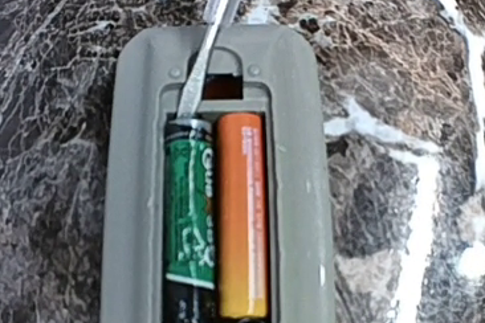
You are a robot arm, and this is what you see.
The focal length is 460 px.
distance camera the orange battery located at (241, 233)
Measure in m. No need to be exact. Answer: Maybe 0.09 meters.
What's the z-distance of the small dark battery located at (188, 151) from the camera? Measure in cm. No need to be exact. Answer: I'd estimate 9 centimeters.
